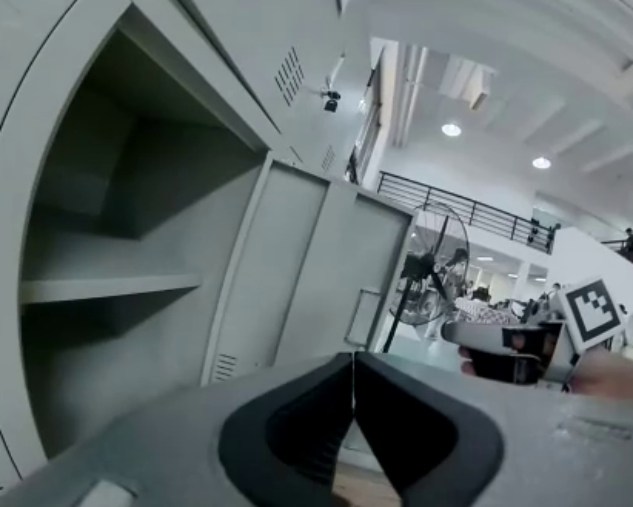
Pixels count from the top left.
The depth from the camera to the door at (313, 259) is 34.2 cm.
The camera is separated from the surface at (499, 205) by 471.1 cm.
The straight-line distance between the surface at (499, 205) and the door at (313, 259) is 648.2 cm.
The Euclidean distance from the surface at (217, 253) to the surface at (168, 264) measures 10.4 cm.
